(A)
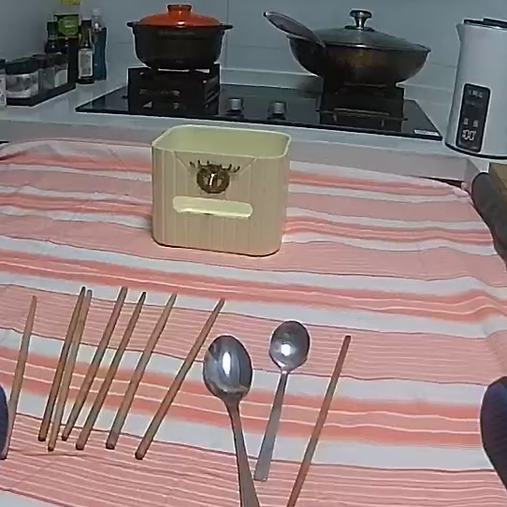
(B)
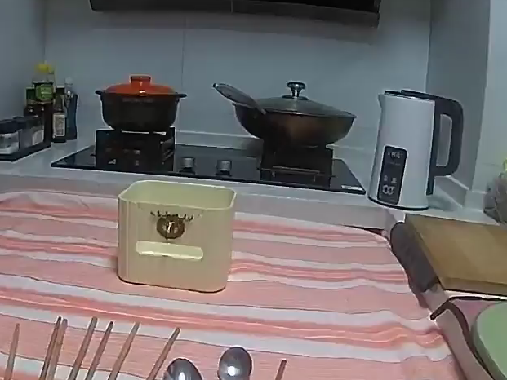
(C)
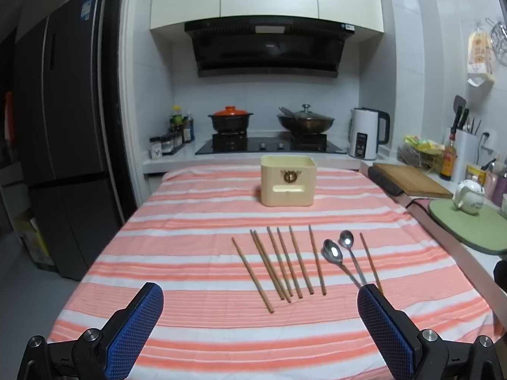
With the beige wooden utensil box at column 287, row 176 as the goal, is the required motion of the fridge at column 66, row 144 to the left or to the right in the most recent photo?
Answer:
right
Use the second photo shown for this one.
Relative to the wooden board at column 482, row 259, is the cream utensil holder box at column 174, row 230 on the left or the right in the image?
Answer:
left
